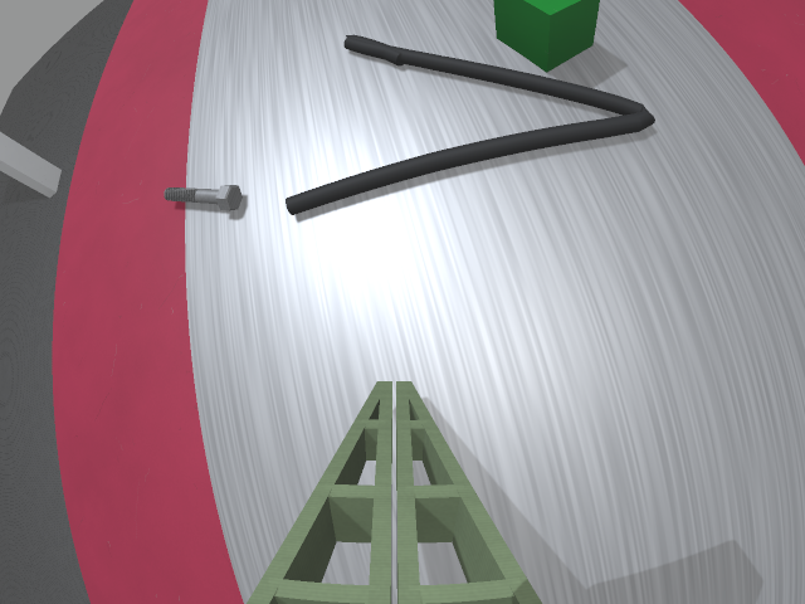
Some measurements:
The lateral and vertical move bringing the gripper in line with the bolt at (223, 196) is 63 mm left and 46 mm up.
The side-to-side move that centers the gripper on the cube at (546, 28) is 52 mm right.
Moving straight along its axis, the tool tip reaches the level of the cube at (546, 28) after 47 mm.
